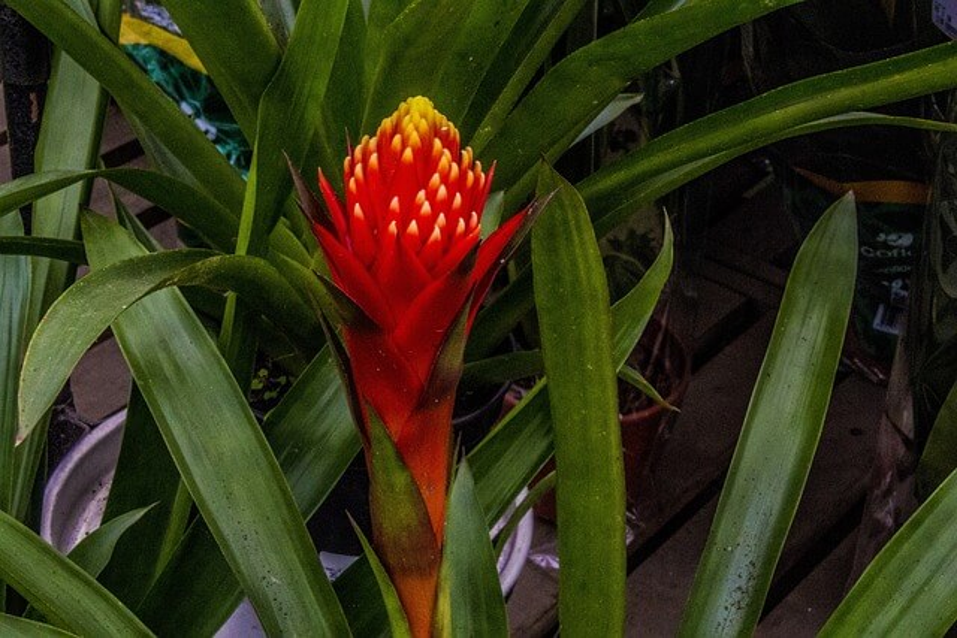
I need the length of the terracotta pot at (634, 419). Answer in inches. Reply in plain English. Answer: The overall length of the terracotta pot at (634, 419) works out to 6.1 inches.
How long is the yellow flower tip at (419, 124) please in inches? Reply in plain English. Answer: A ruler laid along the yellow flower tip at (419, 124) would read about 1.2 inches.
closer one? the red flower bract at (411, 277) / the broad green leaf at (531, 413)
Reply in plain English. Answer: Of the red flower bract at (411, 277) and the broad green leaf at (531, 413), nearest the camera position is the red flower bract.
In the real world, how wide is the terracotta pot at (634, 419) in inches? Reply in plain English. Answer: To grasp the terracotta pot at (634, 419), the gripper must open about 4.3 inches.
